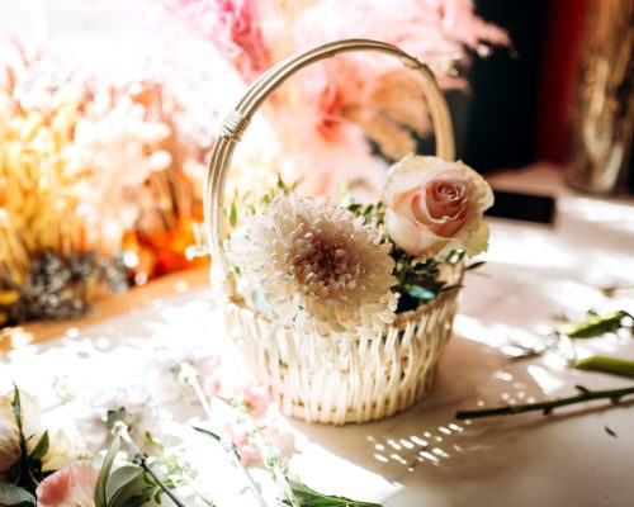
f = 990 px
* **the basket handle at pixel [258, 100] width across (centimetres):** 17.1
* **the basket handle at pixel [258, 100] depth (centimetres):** 67.6
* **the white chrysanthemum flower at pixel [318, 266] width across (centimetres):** 10.8
